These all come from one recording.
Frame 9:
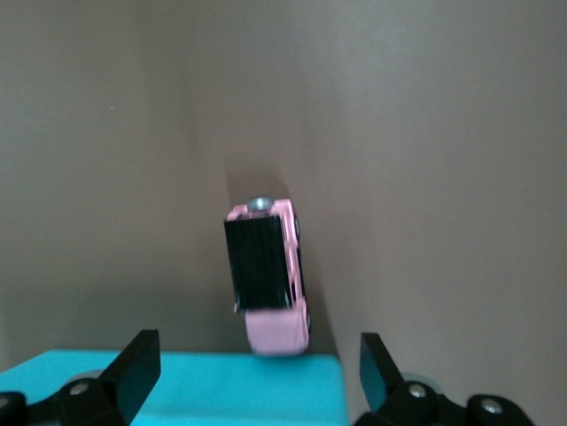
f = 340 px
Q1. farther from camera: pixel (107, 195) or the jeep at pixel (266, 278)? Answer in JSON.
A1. {"result": "pixel (107, 195)"}

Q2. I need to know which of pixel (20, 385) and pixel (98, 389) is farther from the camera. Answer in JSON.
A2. {"result": "pixel (20, 385)"}

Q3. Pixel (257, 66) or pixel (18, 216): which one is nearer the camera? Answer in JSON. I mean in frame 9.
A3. {"result": "pixel (257, 66)"}

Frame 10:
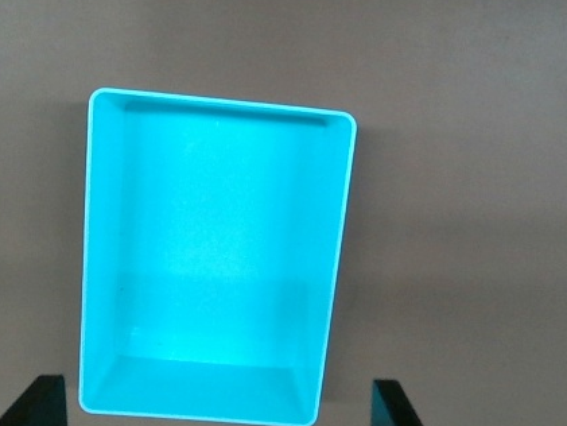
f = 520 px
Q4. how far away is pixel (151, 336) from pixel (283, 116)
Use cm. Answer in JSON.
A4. {"result_cm": 29.4}

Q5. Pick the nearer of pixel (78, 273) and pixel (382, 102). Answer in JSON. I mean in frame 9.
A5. {"result": "pixel (382, 102)"}

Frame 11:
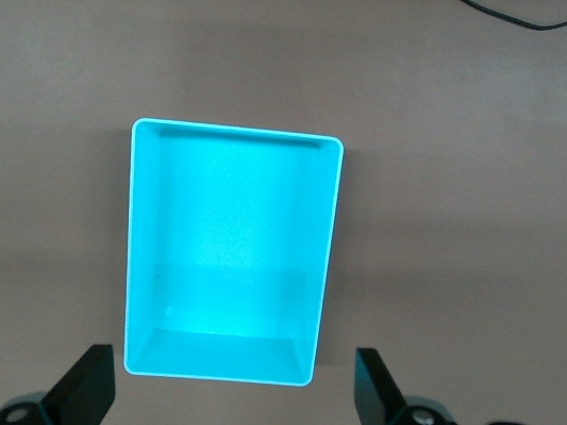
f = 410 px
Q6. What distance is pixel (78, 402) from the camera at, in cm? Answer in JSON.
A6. {"result_cm": 12.0}

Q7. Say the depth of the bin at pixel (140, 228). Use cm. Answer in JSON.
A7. {"result_cm": 49.8}

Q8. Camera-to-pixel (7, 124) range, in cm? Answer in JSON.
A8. {"result_cm": 53.2}

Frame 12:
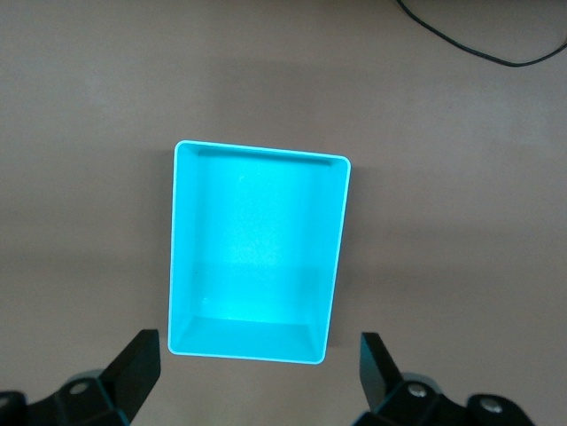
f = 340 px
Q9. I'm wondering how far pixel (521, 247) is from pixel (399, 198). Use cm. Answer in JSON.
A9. {"result_cm": 24.2}

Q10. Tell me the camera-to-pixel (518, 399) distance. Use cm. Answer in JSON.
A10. {"result_cm": 66.1}

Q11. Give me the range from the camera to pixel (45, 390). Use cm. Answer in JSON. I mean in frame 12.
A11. {"result_cm": 63.0}

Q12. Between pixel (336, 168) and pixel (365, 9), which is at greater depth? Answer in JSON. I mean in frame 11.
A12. {"result": "pixel (365, 9)"}

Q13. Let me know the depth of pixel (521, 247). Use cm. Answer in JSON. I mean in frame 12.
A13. {"result_cm": 60.4}

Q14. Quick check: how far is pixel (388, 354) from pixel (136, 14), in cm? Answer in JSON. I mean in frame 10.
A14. {"result_cm": 47.7}

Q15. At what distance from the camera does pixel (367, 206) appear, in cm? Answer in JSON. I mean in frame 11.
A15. {"result_cm": 59.0}

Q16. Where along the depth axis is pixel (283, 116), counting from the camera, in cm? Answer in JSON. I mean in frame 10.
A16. {"result_cm": 56.0}

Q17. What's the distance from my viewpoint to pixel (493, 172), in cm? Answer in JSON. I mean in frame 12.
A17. {"result_cm": 57.8}

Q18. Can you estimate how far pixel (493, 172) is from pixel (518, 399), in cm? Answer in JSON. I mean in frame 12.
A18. {"result_cm": 44.9}

